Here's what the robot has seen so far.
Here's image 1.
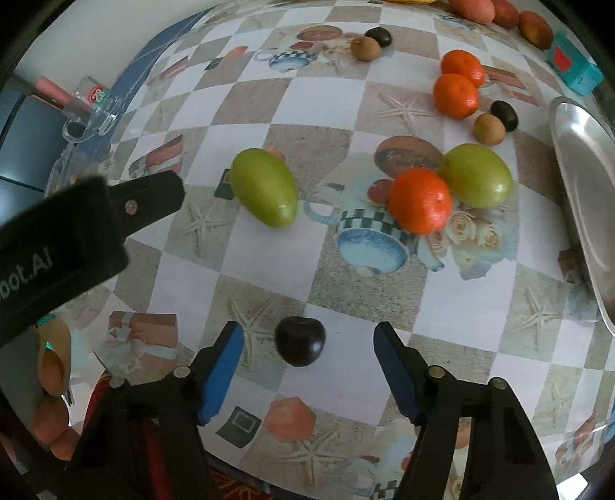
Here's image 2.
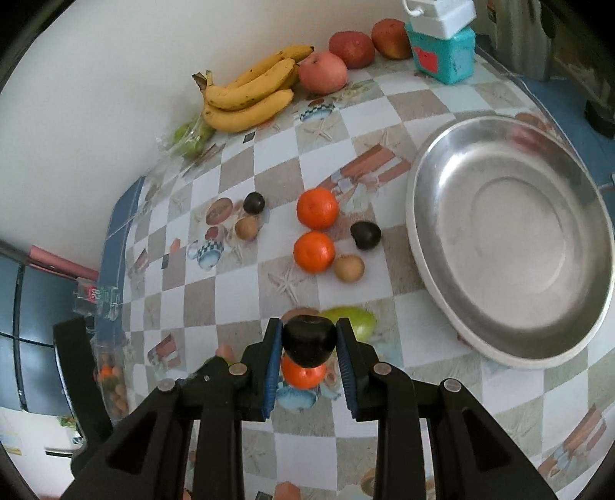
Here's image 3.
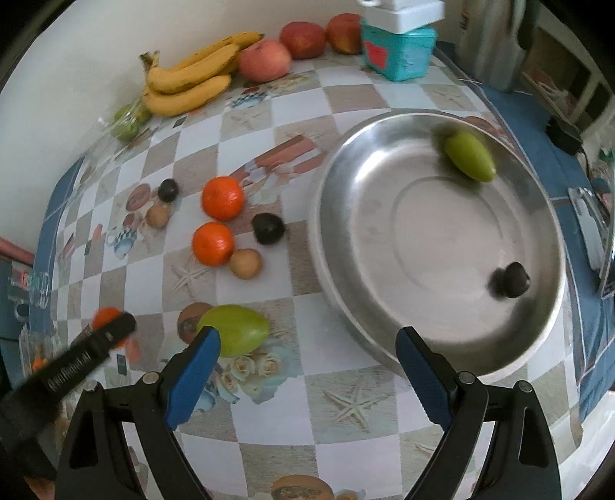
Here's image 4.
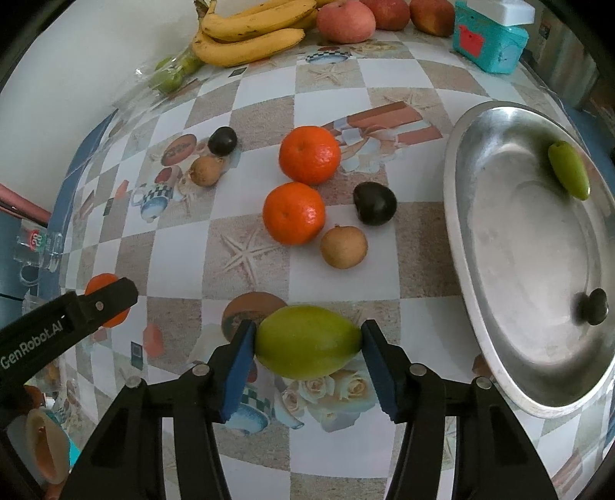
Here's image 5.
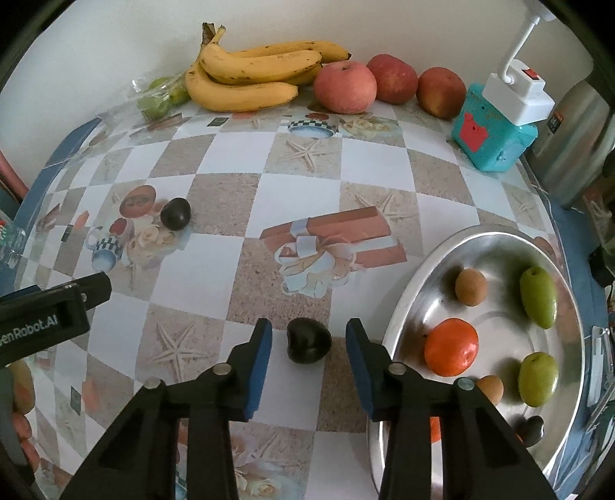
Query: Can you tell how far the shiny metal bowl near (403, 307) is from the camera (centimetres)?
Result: 11.6
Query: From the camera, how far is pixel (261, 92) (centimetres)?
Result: 21.5
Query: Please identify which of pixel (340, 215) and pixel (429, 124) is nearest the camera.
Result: pixel (340, 215)
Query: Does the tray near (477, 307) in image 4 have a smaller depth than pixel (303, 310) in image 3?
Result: Yes.
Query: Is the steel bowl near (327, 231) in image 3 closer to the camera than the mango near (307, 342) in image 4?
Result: No.
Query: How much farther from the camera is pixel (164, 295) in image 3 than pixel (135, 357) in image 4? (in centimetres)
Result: 3.7
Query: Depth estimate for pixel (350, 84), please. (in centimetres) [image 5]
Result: 19.0
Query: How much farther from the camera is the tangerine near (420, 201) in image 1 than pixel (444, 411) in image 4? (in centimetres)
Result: 5.8
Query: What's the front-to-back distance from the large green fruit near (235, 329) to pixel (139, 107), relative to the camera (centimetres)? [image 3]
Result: 11.2
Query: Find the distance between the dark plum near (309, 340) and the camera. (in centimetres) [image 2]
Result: 10.8
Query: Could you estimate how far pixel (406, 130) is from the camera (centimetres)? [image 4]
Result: 15.0
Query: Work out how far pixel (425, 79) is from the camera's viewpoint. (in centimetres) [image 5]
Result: 21.3
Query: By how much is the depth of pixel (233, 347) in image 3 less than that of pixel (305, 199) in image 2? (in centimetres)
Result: 6.0
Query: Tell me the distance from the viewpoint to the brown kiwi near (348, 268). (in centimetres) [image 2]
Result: 19.1
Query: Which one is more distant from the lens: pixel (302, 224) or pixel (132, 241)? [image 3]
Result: pixel (132, 241)
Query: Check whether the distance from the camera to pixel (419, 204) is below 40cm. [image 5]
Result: Yes.
